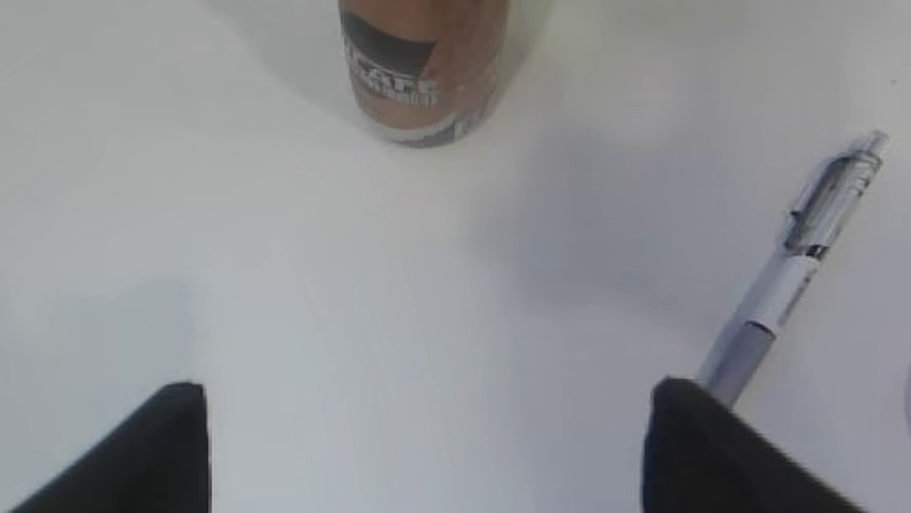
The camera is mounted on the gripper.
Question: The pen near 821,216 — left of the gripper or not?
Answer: no

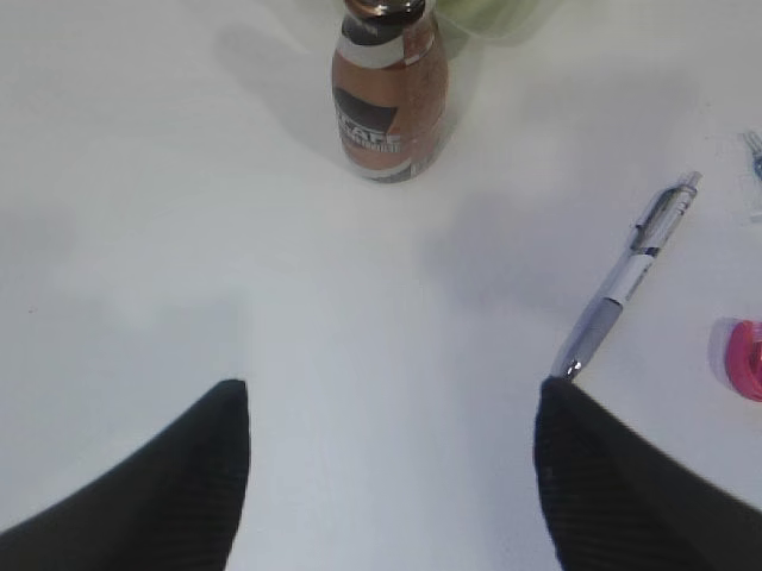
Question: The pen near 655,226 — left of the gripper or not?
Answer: no

